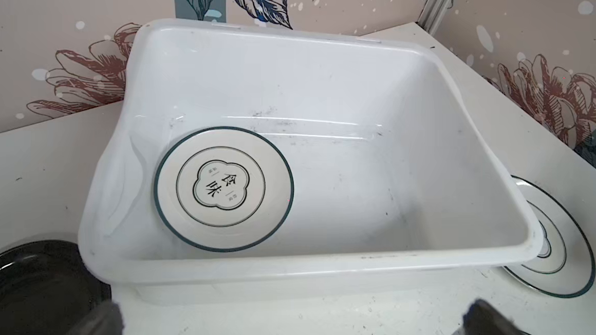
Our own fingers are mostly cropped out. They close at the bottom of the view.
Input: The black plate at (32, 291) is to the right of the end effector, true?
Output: no
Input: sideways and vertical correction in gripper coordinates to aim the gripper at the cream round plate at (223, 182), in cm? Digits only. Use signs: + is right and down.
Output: [-8.7, 19.7]
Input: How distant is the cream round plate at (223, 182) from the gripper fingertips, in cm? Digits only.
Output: 39.0
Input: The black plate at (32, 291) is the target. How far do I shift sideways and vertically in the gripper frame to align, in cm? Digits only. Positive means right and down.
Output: [-25.9, 21.6]
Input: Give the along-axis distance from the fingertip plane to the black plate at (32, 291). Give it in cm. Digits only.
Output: 18.2
